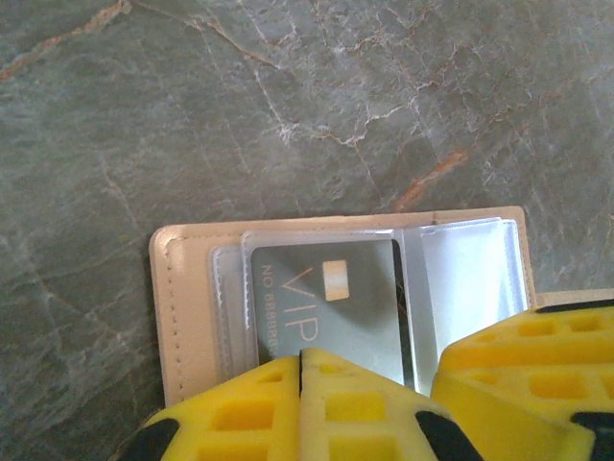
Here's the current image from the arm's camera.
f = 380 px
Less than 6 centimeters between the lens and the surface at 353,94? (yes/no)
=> No.
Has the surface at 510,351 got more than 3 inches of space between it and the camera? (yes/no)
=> Yes.
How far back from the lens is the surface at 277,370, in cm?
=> The depth is 8.0 centimeters.
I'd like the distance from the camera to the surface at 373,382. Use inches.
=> I'd estimate 2.9 inches.
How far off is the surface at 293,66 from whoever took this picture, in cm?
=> 11.7 centimeters or so.
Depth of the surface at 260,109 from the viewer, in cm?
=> The camera is 11.0 centimeters from the surface at 260,109.
